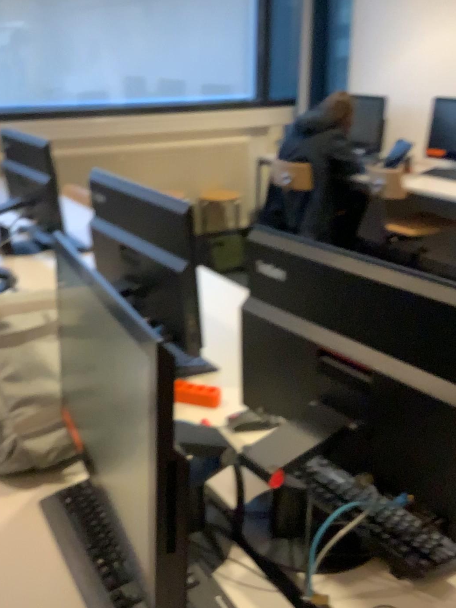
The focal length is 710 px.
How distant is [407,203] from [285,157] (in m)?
0.89

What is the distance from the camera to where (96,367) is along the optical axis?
3.25ft

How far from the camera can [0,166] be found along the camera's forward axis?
2.89 m

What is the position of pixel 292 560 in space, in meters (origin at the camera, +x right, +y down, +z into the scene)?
(0.10, 0.41, 1.11)

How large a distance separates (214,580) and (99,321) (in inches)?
17.2

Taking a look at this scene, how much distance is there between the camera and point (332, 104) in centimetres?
485

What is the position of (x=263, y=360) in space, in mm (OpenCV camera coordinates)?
(67, 108, 1343)

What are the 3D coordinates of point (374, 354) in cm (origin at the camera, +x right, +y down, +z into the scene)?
(23, 8, 112)

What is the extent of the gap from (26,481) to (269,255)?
0.64m

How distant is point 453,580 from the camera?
111cm

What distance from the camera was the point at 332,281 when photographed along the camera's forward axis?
117 cm

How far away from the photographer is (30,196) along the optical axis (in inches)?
113

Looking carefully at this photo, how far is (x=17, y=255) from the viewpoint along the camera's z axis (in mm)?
2777

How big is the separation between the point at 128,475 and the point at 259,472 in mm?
308

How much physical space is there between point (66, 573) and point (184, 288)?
0.77 metres

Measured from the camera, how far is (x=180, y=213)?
5.41 feet

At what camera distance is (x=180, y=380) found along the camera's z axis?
1597 mm

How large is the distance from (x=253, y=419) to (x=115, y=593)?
1.70ft
